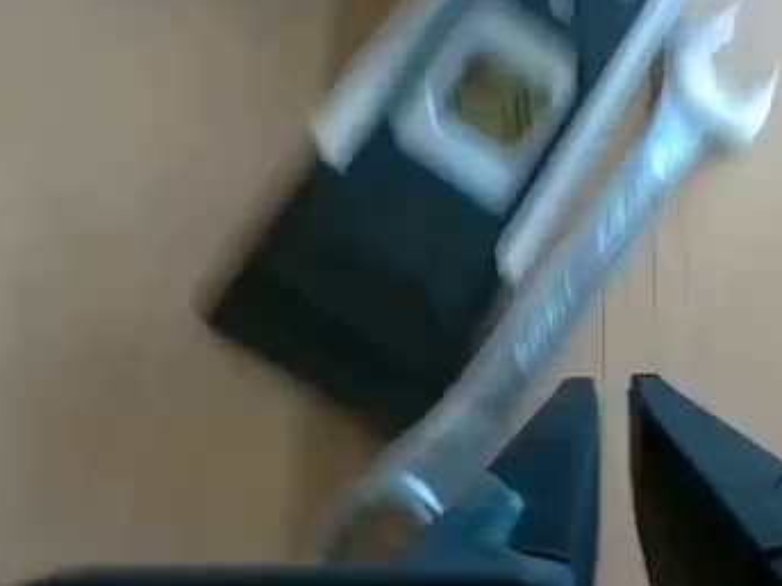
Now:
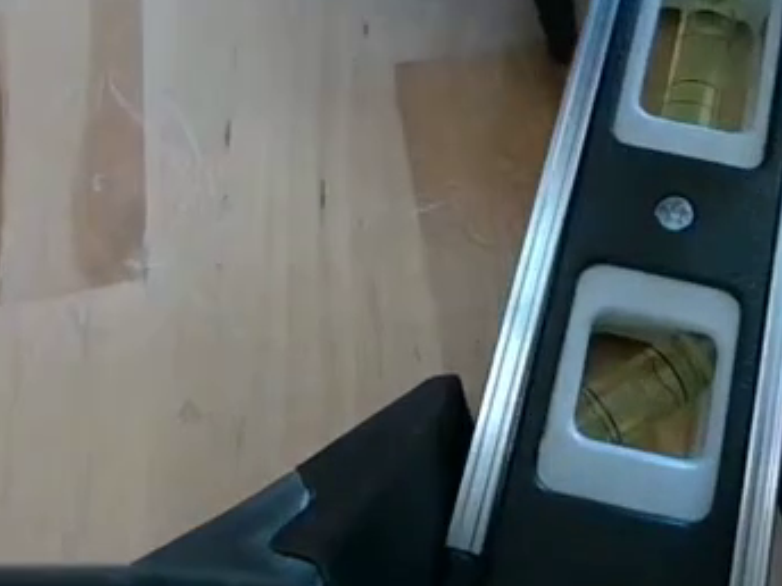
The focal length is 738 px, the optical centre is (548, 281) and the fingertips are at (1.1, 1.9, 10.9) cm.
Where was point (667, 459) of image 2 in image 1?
[485, 162]
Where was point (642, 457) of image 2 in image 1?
[468, 156]
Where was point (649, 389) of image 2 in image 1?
[496, 112]
